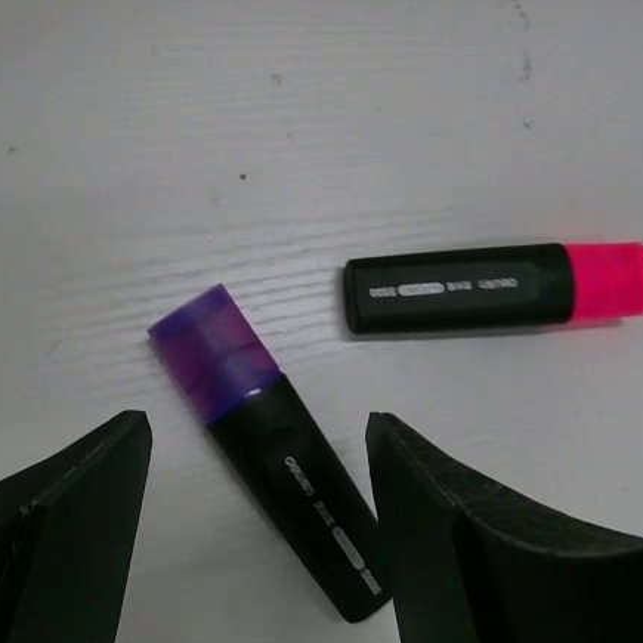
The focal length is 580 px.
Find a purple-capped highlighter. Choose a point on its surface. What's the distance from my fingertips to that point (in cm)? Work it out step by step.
Where the fingertips would meet: at (256, 423), depth ≈ 14.9 cm
Purple-capped highlighter: at (247, 402), depth ≈ 16.2 cm
Ahead = object depth − fingertip depth = 16.2 − 14.9 = 1.3 cm
Right of the fingertips ≈ -0.3 cm
Down from the fingertips ≈ -0.4 cm
Straight-line distance = √(ahead² + right² + down²) = √(1.3² + (-0.3)² + (-0.4)²) = 1.4 cm
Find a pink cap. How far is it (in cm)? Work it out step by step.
Position in the image: (615, 274)
Edge pixels: (609, 244), (615, 317)
Size in pixels = √((615 − 609)² + (317 − 244)²) = 73 px
True size ≈ 2.5 cm
Distance from the camera = focal length × true size / size in pixels = 580 × 2.5 / 73 = 19.9 cm
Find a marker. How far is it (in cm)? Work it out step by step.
Position in the image: (546, 284)
Edge pixels: (498, 247), (502, 326)
Size in pixels = √((502 − 498)² + (326 − 247)²) = 79 px
True size ≈ 2.5 cm
Distance from the camera = focal length × true size / size in pixels = 580 × 2.5 / 79 = 18.4 cm
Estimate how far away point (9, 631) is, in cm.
7.3
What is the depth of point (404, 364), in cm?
18.8
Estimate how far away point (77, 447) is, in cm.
11.5
